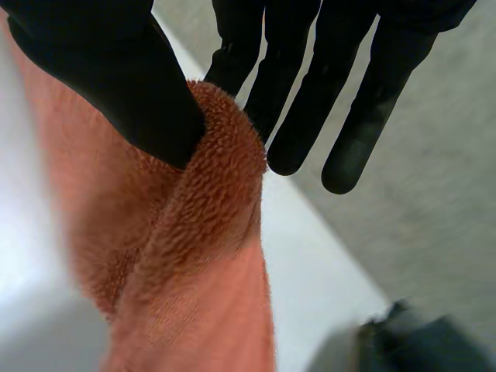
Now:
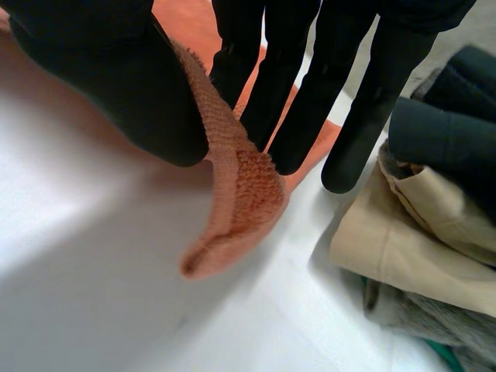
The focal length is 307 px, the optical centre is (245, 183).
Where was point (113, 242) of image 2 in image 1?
out of view
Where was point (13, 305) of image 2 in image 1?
out of view
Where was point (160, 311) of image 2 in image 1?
out of view
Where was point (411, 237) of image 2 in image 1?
out of view
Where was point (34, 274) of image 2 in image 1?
out of view
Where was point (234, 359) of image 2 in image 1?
out of view
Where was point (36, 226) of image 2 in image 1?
out of view
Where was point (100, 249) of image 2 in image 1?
out of view
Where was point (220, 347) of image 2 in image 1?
out of view
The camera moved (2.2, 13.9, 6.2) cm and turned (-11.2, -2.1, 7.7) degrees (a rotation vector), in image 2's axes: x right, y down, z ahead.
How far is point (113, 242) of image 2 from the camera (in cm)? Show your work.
Same point in image 1: out of view, so can't triangulate
Estimated depth ≈ 16.0 cm
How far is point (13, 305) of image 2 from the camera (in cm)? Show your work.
Same point in image 1: out of view, so can't triangulate
Estimated depth ≈ 12.3 cm
